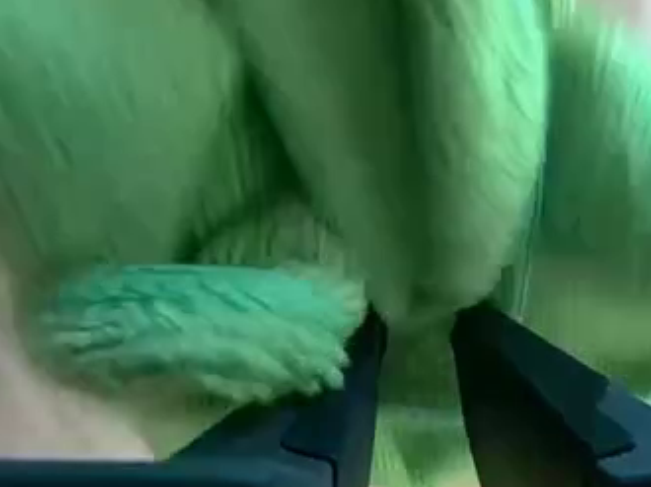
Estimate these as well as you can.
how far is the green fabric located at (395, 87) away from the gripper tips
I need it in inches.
1.6 inches
